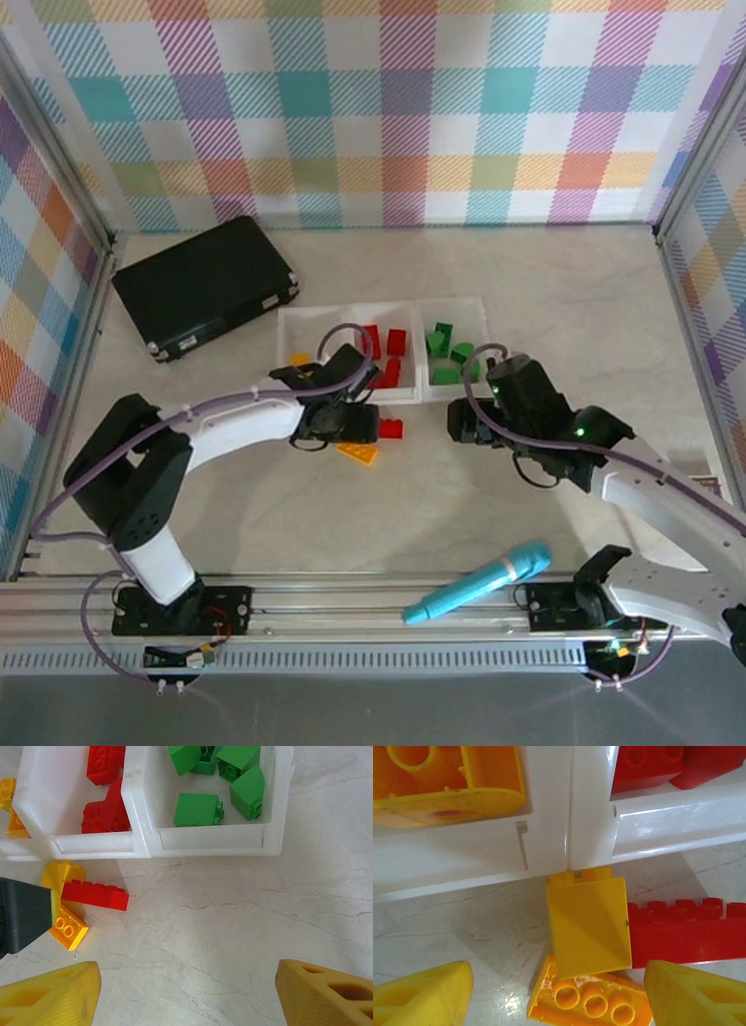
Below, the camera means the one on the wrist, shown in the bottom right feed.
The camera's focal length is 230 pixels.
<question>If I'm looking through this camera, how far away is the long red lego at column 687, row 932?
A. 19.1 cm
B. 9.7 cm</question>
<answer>B</answer>
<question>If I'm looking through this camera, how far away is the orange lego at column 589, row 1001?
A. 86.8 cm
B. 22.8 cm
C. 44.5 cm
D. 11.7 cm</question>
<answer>D</answer>
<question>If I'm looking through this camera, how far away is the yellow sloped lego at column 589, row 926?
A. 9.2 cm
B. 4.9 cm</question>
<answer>A</answer>
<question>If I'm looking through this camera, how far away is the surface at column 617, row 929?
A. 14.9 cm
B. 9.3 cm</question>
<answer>B</answer>
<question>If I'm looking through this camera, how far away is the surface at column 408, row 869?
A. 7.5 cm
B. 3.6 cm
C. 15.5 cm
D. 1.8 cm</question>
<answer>A</answer>
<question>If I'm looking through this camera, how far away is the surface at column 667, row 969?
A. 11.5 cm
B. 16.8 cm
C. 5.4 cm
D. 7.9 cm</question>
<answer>D</answer>
